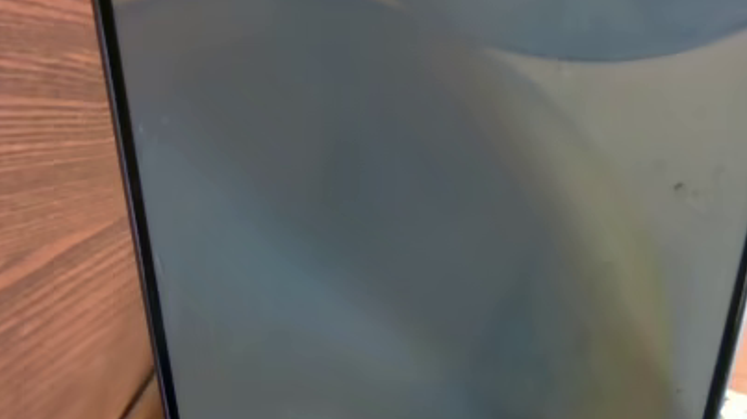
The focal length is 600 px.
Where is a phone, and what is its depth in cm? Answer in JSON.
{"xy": [453, 151], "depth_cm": 7.0}
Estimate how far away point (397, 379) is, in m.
0.08
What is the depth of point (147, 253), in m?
0.07
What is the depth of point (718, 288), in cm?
7.5
